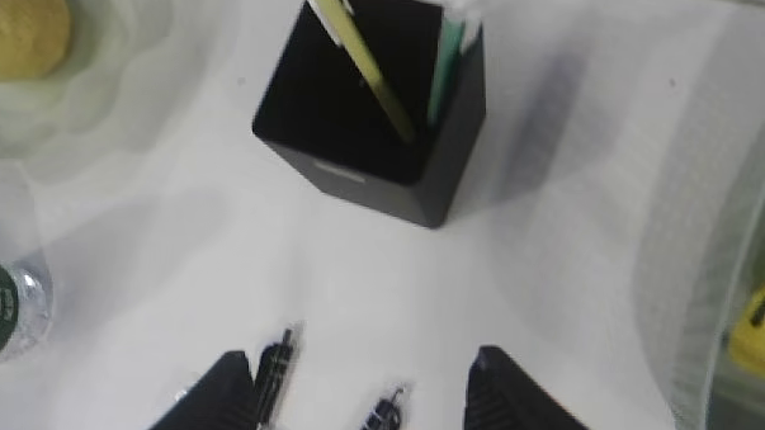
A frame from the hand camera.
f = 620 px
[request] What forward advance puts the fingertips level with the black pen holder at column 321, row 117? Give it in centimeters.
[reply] 20.0
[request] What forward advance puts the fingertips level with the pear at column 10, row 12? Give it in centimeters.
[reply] 28.1
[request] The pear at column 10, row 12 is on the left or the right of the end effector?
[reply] left
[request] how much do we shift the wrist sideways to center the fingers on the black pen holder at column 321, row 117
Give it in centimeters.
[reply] left 1.3
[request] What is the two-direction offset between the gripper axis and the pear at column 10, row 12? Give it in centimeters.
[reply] left 18.9, then up 4.1
